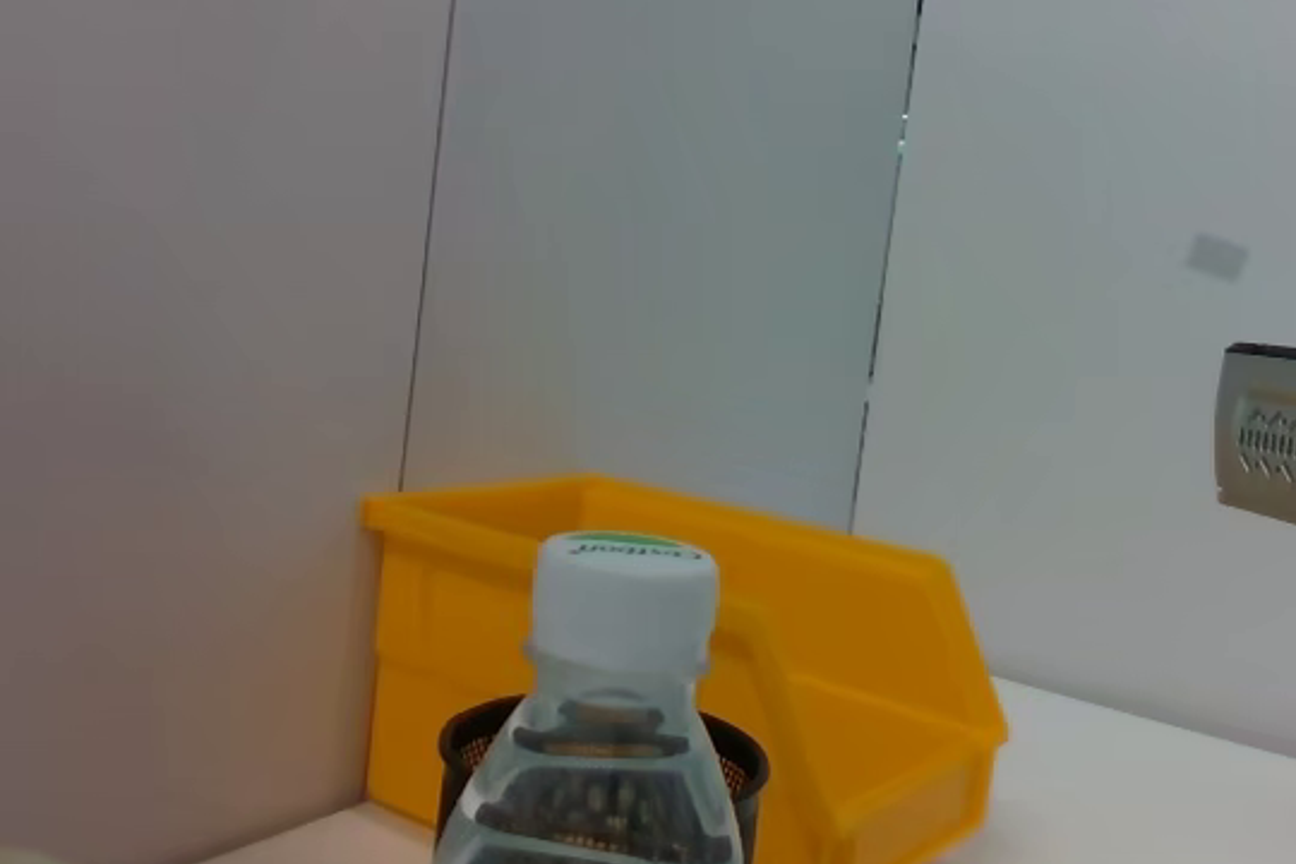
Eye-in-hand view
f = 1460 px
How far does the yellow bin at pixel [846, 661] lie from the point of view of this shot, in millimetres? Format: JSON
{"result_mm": 594}
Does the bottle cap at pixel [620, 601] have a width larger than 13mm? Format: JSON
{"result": true}
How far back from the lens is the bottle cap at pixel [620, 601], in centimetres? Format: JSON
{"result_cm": 23.5}
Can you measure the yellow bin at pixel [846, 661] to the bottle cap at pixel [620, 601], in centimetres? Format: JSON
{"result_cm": 37.4}
